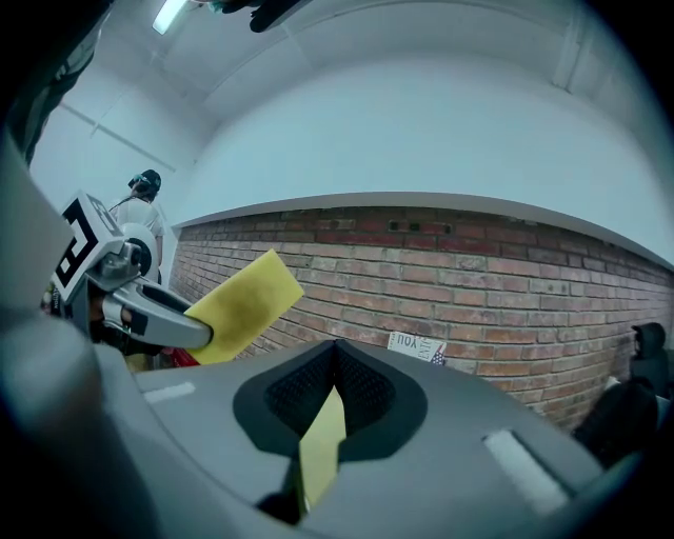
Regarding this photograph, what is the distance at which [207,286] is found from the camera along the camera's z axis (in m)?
0.93

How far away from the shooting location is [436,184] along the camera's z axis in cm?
39.7

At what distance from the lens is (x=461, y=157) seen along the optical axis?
377 millimetres

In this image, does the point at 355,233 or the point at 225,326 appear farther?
the point at 355,233

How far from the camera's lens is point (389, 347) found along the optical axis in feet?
1.47

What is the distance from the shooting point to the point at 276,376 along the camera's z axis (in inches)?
2.46

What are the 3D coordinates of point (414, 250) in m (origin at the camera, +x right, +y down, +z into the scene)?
(0.267, -0.053, 0.514)

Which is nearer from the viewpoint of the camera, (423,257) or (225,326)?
(225,326)

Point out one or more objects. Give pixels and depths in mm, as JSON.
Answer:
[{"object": "cloth", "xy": [244, 300], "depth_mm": 154}]

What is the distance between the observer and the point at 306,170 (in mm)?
595

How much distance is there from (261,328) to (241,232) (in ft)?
3.03

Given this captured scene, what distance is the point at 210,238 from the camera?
1.05 m

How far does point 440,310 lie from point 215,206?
4.250ft

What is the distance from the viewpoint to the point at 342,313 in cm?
56.3

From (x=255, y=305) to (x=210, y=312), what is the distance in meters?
0.05

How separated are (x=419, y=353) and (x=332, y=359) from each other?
16.31 inches

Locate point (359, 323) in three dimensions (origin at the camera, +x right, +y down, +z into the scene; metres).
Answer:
(0.081, 0.204, 0.534)

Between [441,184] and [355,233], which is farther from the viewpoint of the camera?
[355,233]
